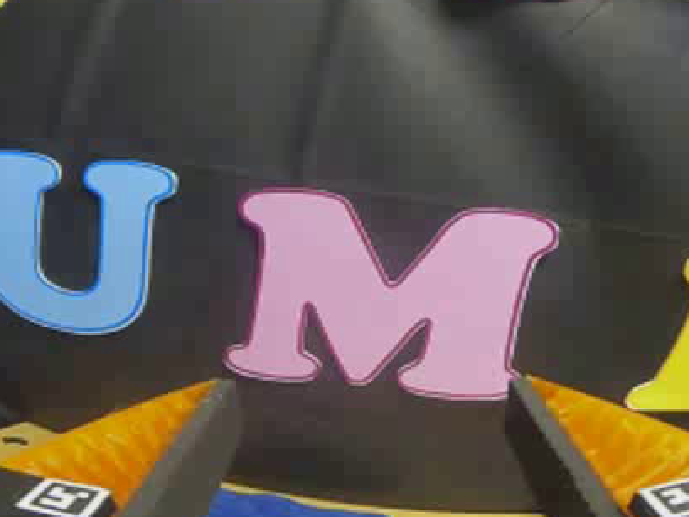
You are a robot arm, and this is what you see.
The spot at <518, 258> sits 25.2 inches from the camera.
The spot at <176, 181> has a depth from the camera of 28.2 inches.
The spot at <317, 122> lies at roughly 27.4 inches from the camera.
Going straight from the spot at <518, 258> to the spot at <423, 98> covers 10.5 inches.
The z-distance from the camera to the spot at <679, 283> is 23.7 inches.
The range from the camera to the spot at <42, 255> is 28.8 inches.
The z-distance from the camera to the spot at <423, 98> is 26.5 inches.
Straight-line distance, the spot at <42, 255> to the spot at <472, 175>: 25.2 inches.
